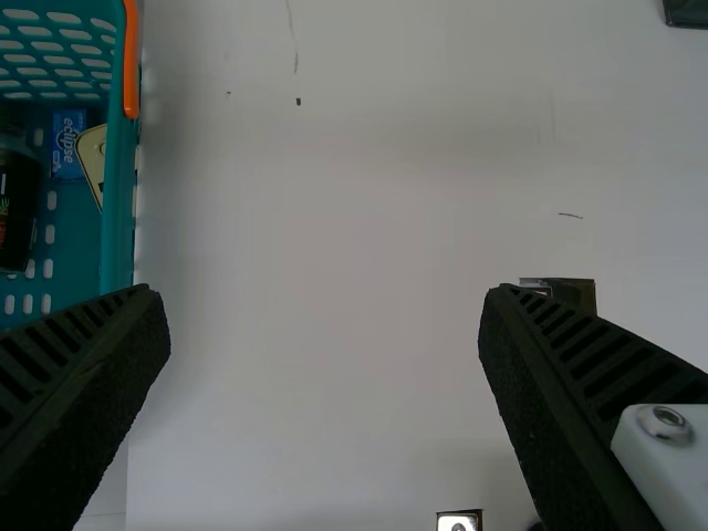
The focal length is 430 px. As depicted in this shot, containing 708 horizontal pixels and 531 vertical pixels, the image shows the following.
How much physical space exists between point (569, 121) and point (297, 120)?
24.7 centimetres

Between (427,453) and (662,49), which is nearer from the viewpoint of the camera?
(427,453)

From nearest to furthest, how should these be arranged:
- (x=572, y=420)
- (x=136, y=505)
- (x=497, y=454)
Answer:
(x=572, y=420), (x=136, y=505), (x=497, y=454)

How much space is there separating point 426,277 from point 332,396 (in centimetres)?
12.2

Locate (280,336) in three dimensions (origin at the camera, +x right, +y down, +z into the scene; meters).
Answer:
(-0.058, 0.061, 0.339)

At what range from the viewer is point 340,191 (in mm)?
359

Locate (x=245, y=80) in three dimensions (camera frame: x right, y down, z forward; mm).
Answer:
(-92, -150, 362)

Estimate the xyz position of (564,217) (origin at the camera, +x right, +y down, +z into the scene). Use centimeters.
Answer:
(18.6, -3.7, 38.0)

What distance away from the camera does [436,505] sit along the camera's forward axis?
337 millimetres

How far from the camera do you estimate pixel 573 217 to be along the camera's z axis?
381mm

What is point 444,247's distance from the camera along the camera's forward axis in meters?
0.364

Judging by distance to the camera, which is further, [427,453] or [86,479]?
[427,453]

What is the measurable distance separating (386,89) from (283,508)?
1.147ft

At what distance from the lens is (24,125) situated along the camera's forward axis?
0.456m

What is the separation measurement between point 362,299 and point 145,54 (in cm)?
27.0

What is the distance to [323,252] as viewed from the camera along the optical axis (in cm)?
35.1

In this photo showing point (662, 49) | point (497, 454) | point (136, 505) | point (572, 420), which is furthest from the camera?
point (662, 49)

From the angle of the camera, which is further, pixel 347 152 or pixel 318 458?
pixel 347 152

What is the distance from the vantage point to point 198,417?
32.4cm

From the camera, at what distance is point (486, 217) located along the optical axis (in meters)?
0.371

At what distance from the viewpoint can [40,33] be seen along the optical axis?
369 millimetres

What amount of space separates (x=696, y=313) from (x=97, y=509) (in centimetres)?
52.9

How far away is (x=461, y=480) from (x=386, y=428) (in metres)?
0.074
